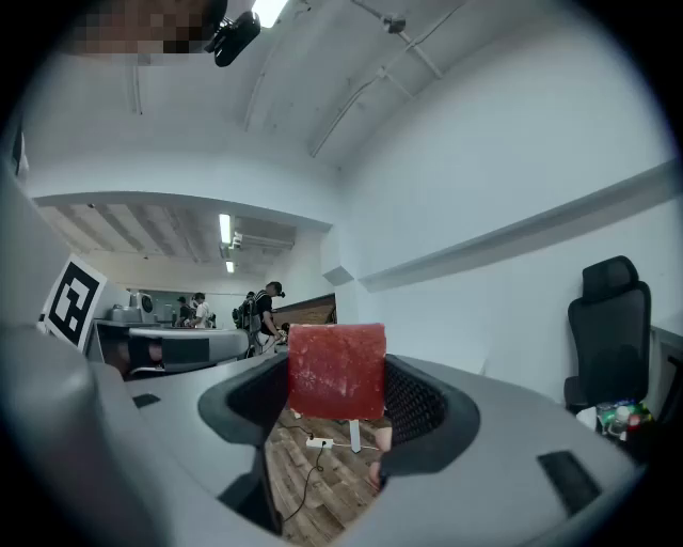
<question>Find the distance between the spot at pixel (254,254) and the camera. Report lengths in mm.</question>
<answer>I'd estimate 4510 mm.</answer>
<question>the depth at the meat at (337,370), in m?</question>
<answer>Somewhere near 0.084 m.</answer>
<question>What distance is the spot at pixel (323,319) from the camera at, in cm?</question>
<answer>Its depth is about 249.7 cm.</answer>
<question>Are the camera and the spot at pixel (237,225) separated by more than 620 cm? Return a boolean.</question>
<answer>false</answer>
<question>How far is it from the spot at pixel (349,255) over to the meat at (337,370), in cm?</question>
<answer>~160.1 cm</answer>
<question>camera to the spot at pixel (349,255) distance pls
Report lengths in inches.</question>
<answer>It's 65.6 in away.</answer>
